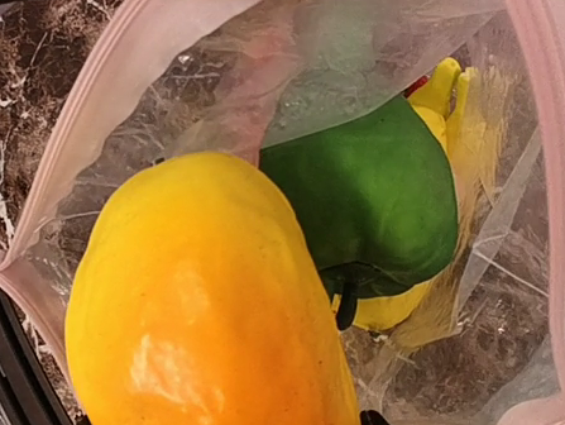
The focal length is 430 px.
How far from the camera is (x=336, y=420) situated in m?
0.075

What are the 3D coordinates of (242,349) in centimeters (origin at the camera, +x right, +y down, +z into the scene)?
(-0.6, 2.2, 6.6)

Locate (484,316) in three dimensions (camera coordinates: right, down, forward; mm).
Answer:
(146, 73, 283)

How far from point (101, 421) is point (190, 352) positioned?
0.026m

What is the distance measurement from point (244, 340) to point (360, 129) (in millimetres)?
85

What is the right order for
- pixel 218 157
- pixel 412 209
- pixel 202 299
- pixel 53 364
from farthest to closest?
pixel 53 364
pixel 412 209
pixel 218 157
pixel 202 299

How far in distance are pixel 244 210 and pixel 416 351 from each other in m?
0.246

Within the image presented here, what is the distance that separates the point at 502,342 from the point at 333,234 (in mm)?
220

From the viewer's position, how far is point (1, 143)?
347mm

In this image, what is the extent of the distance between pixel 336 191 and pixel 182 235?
0.070 meters

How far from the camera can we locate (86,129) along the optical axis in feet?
0.283

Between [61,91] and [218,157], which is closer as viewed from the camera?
[218,157]

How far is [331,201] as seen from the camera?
13.4cm

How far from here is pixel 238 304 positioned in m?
0.069

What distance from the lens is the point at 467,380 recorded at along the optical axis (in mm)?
275

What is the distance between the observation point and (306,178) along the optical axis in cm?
13.3

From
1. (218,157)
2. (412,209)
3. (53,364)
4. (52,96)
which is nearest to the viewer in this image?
(218,157)

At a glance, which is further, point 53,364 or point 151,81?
point 53,364

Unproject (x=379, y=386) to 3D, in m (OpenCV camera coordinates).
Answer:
(0.069, 0.119, 0.278)

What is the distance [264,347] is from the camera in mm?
68

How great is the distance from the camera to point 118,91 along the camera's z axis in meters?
0.083

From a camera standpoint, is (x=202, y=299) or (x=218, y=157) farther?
(x=218, y=157)
